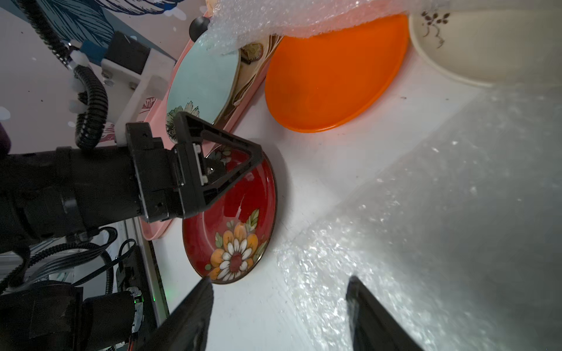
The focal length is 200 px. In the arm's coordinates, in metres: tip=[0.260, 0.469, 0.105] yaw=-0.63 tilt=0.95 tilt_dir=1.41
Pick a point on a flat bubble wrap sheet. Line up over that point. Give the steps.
Flat bubble wrap sheet: at (426, 212)
Spot straight below the gripper: (336, 271)
Gap right in the image: about 0.070 m
Gap up in the image: about 0.040 m
Image right, in the arm's axes = (cos(yaw), sin(yaw)) = (cos(-0.63), sin(-0.63)) = (0.808, -0.589)
Image up, in the arm's axes = (-sin(yaw), cos(yaw)) = (0.589, 0.808)
Move = gap right * image right + gap up * image up = 0.070 * (0.808, -0.589) + 0.040 * (0.589, 0.808) = (0.080, -0.009) m
Goal = tip + move = (0.260, 0.469) + (0.080, -0.009) = (0.340, 0.460) m
Length of the move = sqrt(0.080^2 + (-0.009)^2) = 0.081 m
Lined up before the move (within 0.02 m)? 0.081 >= 0.02, so no
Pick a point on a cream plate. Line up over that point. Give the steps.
Cream plate: at (471, 46)
Spot straight below the gripper: (336, 271)
Gap right in the image: about 0.120 m
Gap up in the image: about 0.149 m
Image right, in the arm's axes = (cos(yaw), sin(yaw)) = (cos(-0.63), sin(-0.63)) = (0.808, -0.589)
Image up, in the arm's axes = (-sin(yaw), cos(yaw)) = (0.589, 0.808)
Move = gap right * image right + gap up * image up = 0.120 * (0.808, -0.589) + 0.149 * (0.589, 0.808) = (0.185, 0.050) m
Goal = tip + move = (0.260, 0.469) + (0.185, 0.050) = (0.445, 0.519) m
Length of the move = sqrt(0.185^2 + 0.050^2) = 0.192 m
Lined up before the move (within 0.02 m)? 0.192 >= 0.02, so no
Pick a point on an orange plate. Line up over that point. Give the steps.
Orange plate: at (328, 79)
Spot straight below the gripper: (336, 271)
Gap right in the image: about 0.011 m, after correcting for the viewing angle (in raw pixels, the point is left of the landing spot)
Gap up in the image: about 0.176 m
Image right, in the arm's axes = (cos(yaw), sin(yaw)) = (cos(-0.63), sin(-0.63)) = (0.808, -0.589)
Image up, in the arm's axes = (-sin(yaw), cos(yaw)) = (0.589, 0.808)
Move = gap right * image right + gap up * image up = 0.011 * (0.808, -0.589) + 0.176 * (0.589, 0.808) = (0.113, 0.136) m
Goal = tip + move = (0.260, 0.469) + (0.113, 0.136) = (0.373, 0.605) m
Length of the move = sqrt(0.113^2 + 0.136^2) = 0.177 m
Lined up before the move (within 0.02 m)? 0.177 >= 0.02, so no
